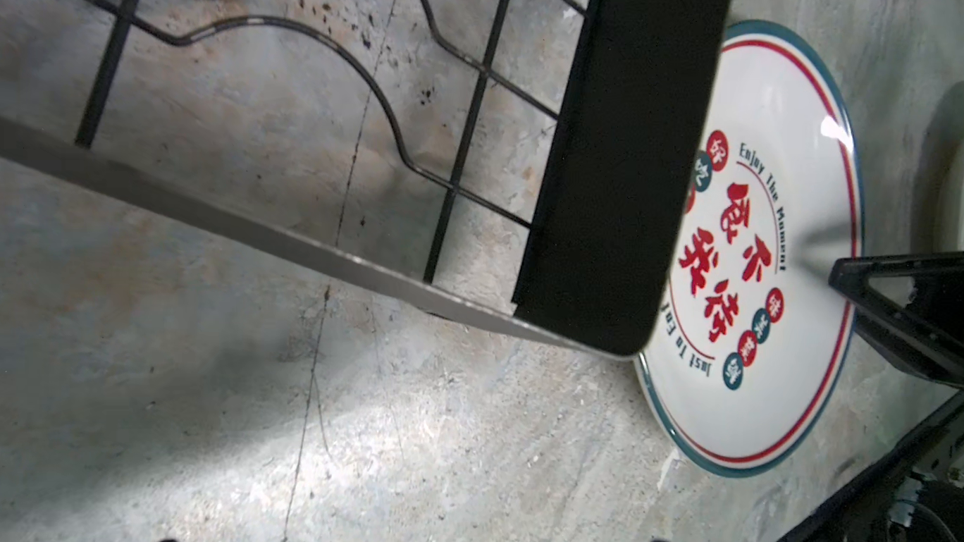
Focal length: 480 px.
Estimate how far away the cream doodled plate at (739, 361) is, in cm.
24.1
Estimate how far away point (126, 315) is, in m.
0.126
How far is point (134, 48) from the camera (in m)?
0.122
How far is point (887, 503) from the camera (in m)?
0.339
